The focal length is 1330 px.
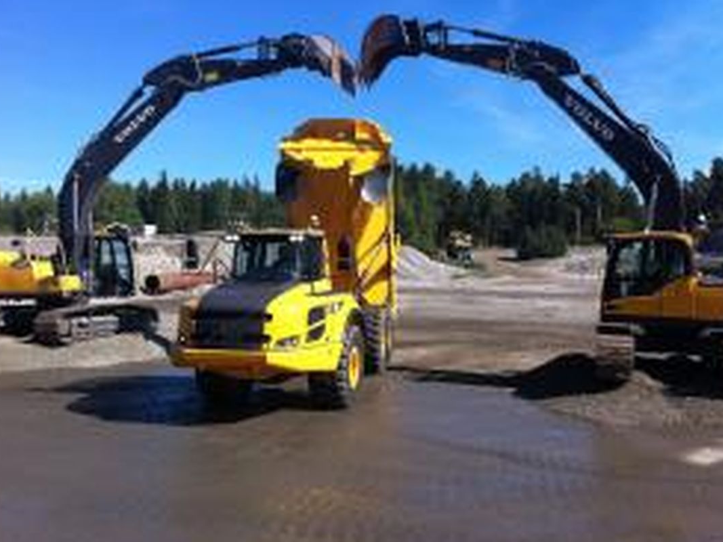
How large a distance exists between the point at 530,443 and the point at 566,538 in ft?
15.1

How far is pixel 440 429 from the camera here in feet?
52.9

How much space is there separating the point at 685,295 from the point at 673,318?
1.24 ft

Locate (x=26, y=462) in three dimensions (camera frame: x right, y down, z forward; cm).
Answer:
(-343, 196, 1364)

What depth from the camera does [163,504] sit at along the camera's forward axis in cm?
1161

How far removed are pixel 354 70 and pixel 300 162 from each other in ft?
10.9

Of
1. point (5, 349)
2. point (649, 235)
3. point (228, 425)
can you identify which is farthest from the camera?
point (5, 349)

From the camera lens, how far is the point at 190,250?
33.2 metres

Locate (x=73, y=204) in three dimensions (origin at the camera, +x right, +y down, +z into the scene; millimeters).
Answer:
(-5412, -1254, 25040)

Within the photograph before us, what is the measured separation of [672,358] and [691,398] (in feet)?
7.54

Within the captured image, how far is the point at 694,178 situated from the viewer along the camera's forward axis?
33417 mm

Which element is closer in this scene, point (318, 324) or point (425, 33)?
point (318, 324)

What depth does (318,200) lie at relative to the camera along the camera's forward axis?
2169cm

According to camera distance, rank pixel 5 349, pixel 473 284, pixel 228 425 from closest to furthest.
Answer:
pixel 228 425, pixel 5 349, pixel 473 284

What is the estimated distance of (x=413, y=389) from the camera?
19.8 metres

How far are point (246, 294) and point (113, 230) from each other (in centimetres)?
1090

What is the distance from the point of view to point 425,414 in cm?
1728

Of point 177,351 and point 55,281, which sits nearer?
point 177,351

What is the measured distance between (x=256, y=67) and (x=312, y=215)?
168 inches

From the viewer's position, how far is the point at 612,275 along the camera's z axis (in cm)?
1988

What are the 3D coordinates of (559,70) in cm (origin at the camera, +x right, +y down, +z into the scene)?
(341, -346, 2297)

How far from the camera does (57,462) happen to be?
1364cm

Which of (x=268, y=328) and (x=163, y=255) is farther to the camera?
(x=163, y=255)
